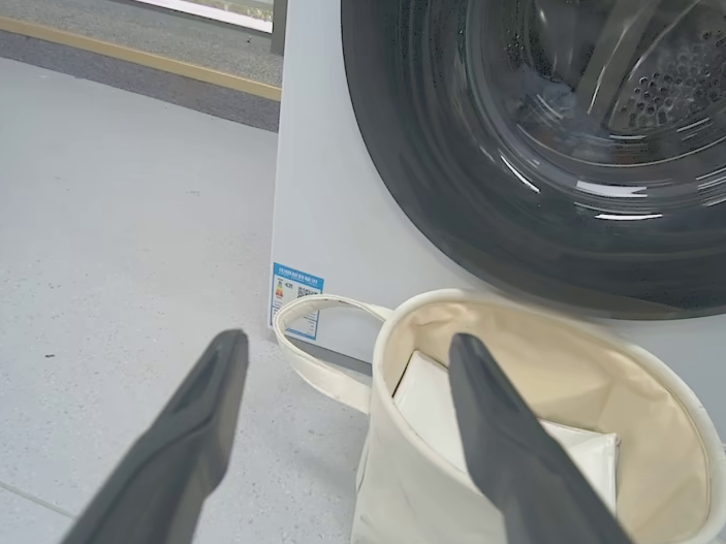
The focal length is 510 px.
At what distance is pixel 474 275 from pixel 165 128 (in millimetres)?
1032

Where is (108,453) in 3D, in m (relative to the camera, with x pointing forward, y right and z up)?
(0.564, -0.286, -0.206)

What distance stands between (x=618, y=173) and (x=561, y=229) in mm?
69

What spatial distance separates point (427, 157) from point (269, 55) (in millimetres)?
1017

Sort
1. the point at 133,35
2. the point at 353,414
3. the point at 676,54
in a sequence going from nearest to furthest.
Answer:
the point at 676,54 → the point at 353,414 → the point at 133,35

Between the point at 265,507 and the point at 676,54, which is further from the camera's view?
the point at 265,507

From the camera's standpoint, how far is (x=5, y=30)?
140.0cm

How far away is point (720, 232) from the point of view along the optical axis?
1.369 ft

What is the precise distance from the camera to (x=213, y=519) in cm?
51.7

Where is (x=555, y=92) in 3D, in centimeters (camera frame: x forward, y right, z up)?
(44.5, 16.7, 15.6)

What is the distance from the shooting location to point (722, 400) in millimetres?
538

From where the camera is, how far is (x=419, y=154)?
46.2 cm

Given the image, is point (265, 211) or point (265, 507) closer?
point (265, 507)

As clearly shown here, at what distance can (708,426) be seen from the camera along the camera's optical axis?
0.422 meters

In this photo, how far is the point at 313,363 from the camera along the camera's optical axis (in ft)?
1.478

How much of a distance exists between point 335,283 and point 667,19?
0.410m

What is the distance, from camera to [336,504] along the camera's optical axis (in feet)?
1.804

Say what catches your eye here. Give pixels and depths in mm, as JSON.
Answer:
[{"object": "white washing machine", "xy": [325, 189], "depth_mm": 544}, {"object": "washing machine door", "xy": [396, 117], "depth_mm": 448}]
